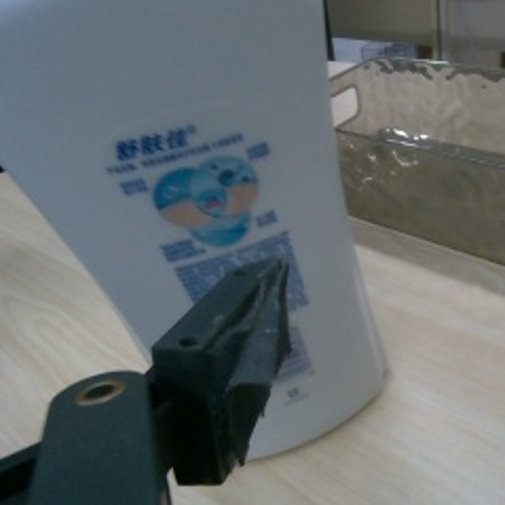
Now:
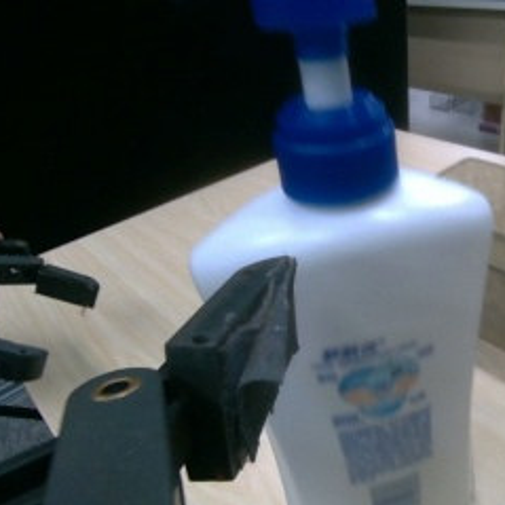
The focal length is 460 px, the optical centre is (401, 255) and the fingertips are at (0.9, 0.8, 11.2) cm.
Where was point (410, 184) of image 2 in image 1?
out of view
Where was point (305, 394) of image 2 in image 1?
[112, 212]
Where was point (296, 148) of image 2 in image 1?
out of view
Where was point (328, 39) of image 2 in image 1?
out of view
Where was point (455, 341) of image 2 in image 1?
[300, 142]
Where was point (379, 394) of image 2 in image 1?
[211, 209]
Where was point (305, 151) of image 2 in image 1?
out of view
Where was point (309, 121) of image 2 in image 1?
out of view
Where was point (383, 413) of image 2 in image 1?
[225, 239]
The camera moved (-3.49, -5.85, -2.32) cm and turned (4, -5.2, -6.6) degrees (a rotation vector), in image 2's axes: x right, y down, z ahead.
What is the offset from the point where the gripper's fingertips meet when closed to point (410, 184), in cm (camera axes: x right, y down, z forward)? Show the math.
Same point in image 1: out of view, so can't triangulate
Estimated depth ≈ 14.8 cm
Right of the camera = (x - centre x) * depth / focal length = (410 - 401) * 14.8 / 460 = 0.3 cm
Down from the camera = (y - centre y) * depth / focal length = (184 - 255) * 14.8 / 460 = -2.3 cm
Offset = (right, down, depth) - fingertips = (0.3, -2.3, 14.8) - (0.9, 0.8, 11.2) = (-0.6, -3.1, 3.6) cm
Would the fingertips close on that exact spot? no
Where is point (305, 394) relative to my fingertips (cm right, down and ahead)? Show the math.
Same point in image 1: (112, 212)
Lens distortion: small
Corrected for the turn = (112, 212) rotated by (-4, 5.2, 6.6) degrees = (173, 217)
Shift in y = 217 - 394 = -177 px
Pixels from centre = 217 - 255 = -38 px
Depth = (focal length * move down - pixels from centre * move ahead) / shift = (460 * (-5.85) - (-38) * (-2.32)) / (-177) = (-2691 - 88.16) / (-177) = -2779.16 / (-177) = 15.7 cm
Right of the camera = (x - centre x) * depth / focal length = (305 - 401) * 15.7 / 460 = -3.3 cm
Down from the camera = (y - centre y) * depth / focal length = (394 - 255) * 15.7 / 460 = 4.7 cm
Offset = (right, down, depth) - fingertips = (-3.3, 4.7, 15.7) - (0.9, 0.8, 11.2) = (-4.2, 3.9, 4.5) cm
Would the fingertips close on that exact spot? no
